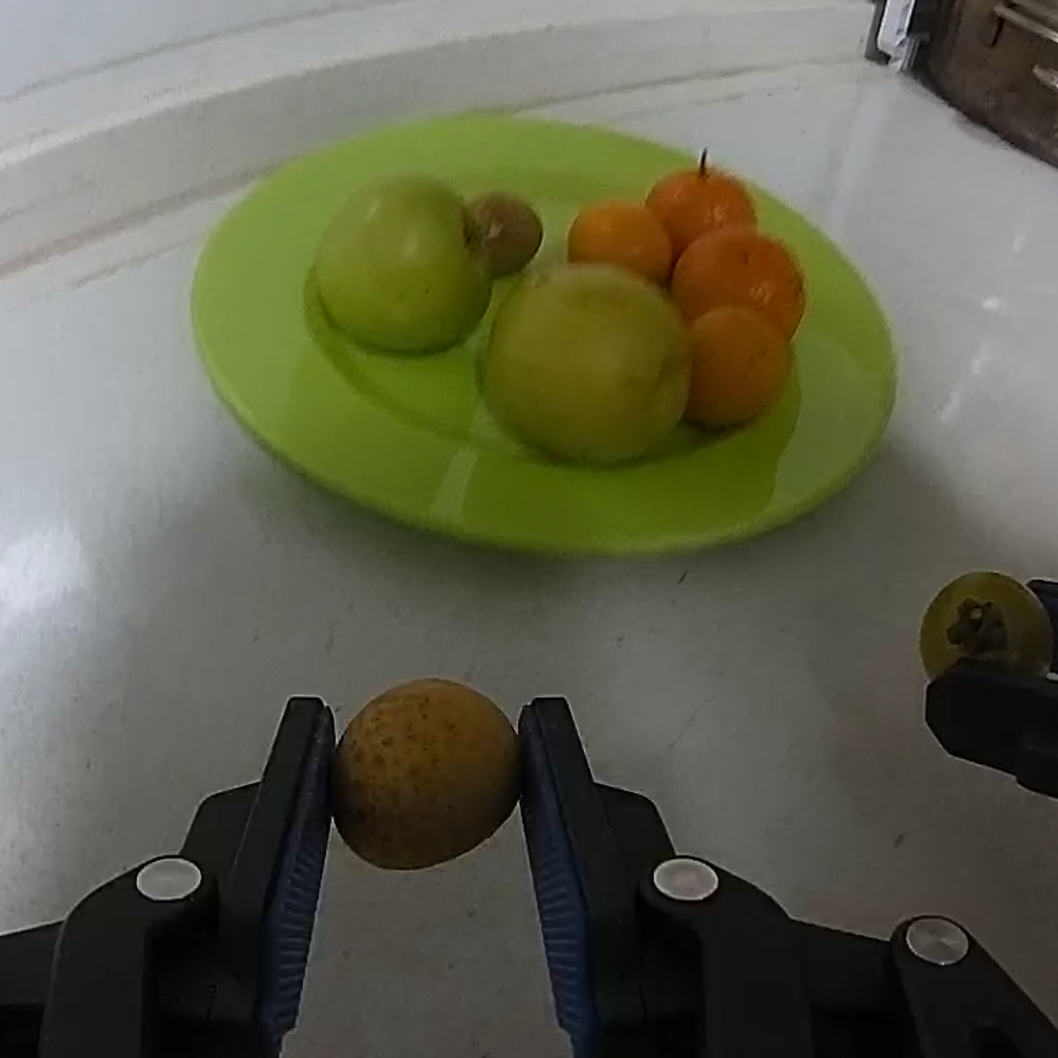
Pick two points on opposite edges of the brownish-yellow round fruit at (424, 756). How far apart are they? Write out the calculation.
Physical span ≈ 2.7 cm
Endpoints: (417, 680), (434, 866)
Span in the image = √((434 − 417)² + (866 − 680)²) = 187 px
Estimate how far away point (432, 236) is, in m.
0.217
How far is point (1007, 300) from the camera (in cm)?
30.2
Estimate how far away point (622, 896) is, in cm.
7.9
